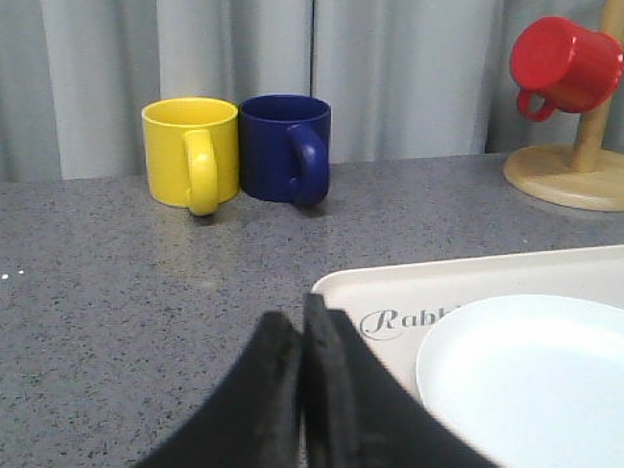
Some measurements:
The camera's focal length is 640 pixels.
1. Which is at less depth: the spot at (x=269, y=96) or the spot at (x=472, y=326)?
The spot at (x=472, y=326) is the nearer one.
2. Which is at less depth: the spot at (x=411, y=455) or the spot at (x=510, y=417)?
The spot at (x=411, y=455) is the nearer one.
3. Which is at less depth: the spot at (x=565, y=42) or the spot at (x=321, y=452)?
The spot at (x=321, y=452) is the nearer one.
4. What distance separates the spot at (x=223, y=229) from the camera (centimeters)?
That's 56.1 cm.
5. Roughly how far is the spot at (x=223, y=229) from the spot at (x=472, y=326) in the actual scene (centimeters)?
They're about 23.7 cm apart.
